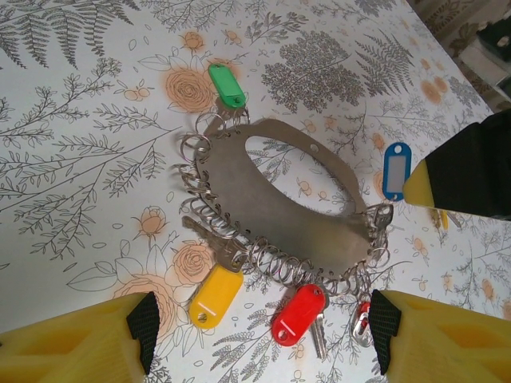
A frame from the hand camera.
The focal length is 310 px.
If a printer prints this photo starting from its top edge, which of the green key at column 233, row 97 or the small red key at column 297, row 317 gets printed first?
the green key

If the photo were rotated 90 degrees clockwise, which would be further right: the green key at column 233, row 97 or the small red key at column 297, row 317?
the green key

